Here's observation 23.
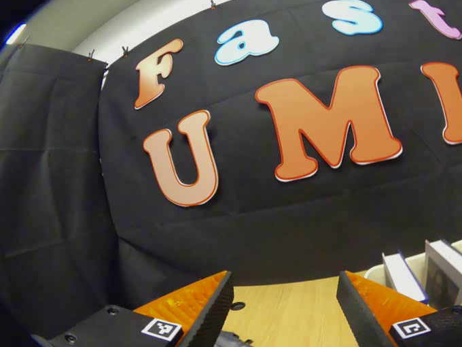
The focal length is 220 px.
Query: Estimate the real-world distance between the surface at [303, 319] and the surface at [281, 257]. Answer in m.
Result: 0.258
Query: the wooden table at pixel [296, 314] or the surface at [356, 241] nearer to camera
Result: wooden table at pixel [296, 314]
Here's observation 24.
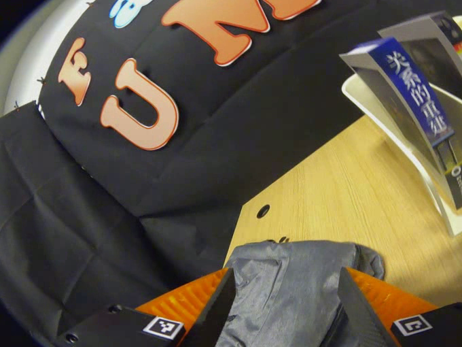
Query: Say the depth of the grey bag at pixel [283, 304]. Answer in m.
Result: 0.266
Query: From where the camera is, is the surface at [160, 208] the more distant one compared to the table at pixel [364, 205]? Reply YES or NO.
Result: YES
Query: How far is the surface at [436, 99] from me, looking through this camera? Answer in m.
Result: 0.110
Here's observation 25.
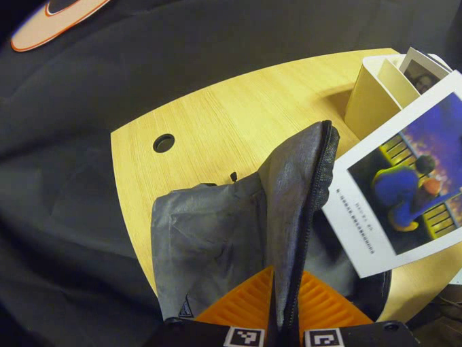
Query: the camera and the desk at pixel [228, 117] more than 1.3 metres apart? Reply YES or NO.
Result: NO
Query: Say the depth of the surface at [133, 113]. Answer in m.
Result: 0.537
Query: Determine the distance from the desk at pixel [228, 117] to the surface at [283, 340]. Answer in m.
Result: 0.510
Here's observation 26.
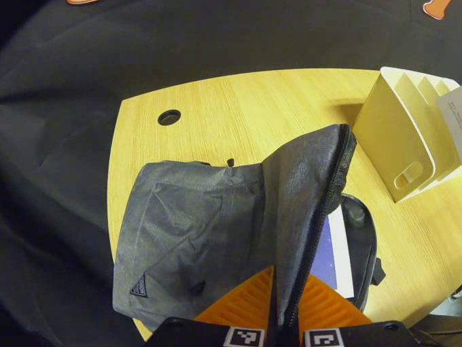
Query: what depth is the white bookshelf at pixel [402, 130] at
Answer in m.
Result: 0.290
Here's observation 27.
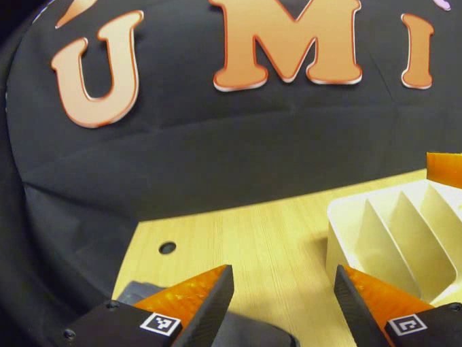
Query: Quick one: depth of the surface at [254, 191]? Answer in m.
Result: 0.655
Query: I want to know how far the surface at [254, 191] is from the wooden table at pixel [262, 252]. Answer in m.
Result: 0.226
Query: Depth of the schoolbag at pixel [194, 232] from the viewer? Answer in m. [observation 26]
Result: 0.314
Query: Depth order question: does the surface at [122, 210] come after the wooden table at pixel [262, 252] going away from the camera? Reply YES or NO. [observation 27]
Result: YES
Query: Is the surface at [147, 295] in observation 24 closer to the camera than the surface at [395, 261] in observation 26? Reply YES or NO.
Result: NO
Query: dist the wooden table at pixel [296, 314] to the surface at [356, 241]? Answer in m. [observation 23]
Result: 0.316
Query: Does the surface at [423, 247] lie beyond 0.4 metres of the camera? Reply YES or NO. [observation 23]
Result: YES
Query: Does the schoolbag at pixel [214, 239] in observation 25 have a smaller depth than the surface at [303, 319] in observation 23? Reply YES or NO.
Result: YES
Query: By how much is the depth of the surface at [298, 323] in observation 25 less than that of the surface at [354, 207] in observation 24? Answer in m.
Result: 0.288
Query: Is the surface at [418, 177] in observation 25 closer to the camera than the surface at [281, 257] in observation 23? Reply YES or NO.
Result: YES
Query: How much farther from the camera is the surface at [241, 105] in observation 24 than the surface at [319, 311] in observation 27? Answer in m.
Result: 0.307
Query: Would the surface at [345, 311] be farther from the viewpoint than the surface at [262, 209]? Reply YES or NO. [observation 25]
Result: NO
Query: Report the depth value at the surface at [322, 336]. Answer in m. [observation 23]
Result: 0.333
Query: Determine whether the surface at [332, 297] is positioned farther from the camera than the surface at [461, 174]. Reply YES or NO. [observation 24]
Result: YES
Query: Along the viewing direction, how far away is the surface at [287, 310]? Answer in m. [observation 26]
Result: 0.080
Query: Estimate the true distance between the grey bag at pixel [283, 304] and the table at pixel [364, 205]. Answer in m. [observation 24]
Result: 0.244
